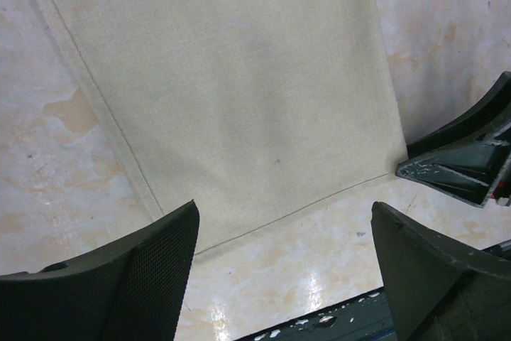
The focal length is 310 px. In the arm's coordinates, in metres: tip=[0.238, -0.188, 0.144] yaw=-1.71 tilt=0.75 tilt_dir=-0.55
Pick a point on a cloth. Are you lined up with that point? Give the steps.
Cloth: at (237, 88)
Going straight down, the gripper lands at: (233, 165)
Error right in the image ≈ 0.005 m
Error up in the image ≈ 0.065 m
Image right, in the arm's axes = (cos(yaw), sin(yaw)) = (cos(-1.71), sin(-1.71)) = (-0.139, -0.990)
Image up, in the arm's axes = (-sin(yaw), cos(yaw)) = (0.990, -0.139)
Move = error right * image right + error up * image up = 0.005 * (-0.139, -0.990) + 0.065 * (0.990, -0.139) = (0.064, -0.014) m
New position = tip + move = (0.238, -0.188) + (0.064, -0.014) = (0.302, -0.202) m
Distance to move = sqrt(0.064^2 + (-0.014)^2) = 0.066 m
Lined up (within 0.02 m)? 0.066 >= 0.02, so no
